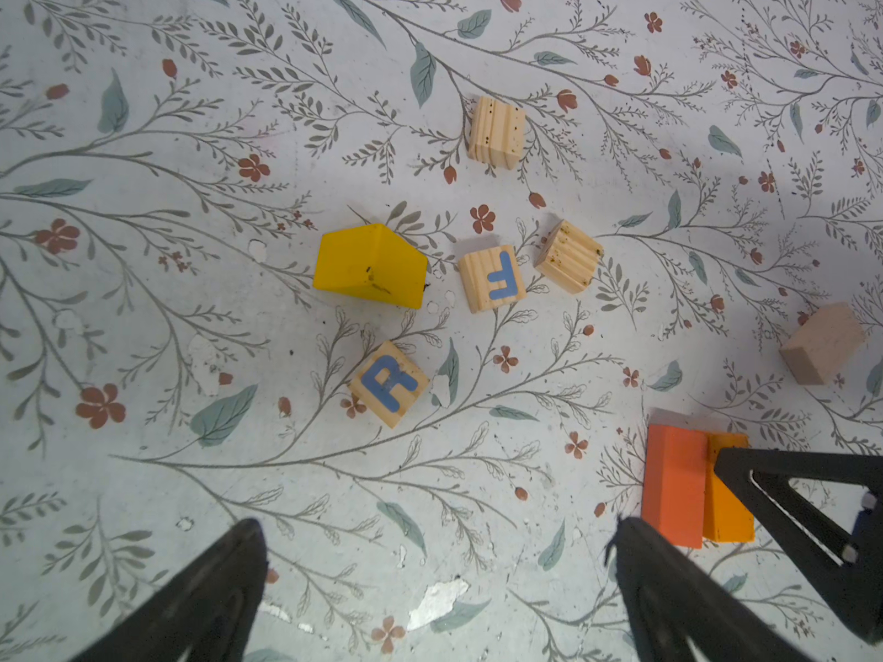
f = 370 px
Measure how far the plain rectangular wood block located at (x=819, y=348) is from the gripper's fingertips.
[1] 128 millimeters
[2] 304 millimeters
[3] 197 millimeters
[2] 304 millimeters
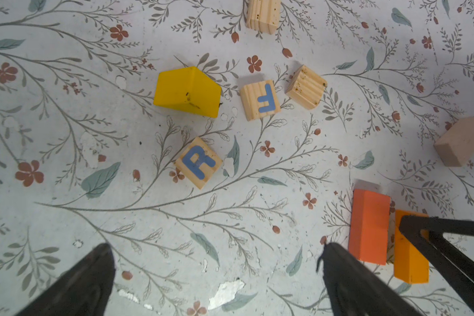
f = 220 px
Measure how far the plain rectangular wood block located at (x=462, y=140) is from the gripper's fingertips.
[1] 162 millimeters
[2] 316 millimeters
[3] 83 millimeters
[2] 316 millimeters
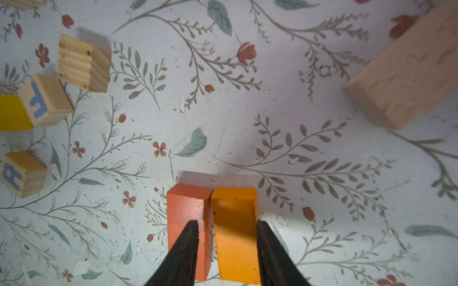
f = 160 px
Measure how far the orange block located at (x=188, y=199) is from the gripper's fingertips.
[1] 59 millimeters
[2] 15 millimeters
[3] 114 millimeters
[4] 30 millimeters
[4] 30 millimeters
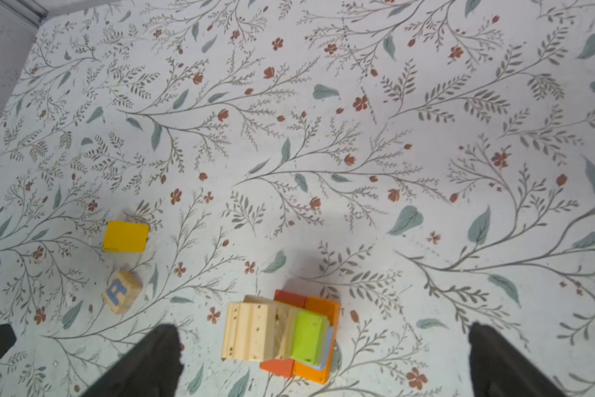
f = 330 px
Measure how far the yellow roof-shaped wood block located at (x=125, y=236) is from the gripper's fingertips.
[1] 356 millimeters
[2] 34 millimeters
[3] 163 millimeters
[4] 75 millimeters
[1] 356 millimeters
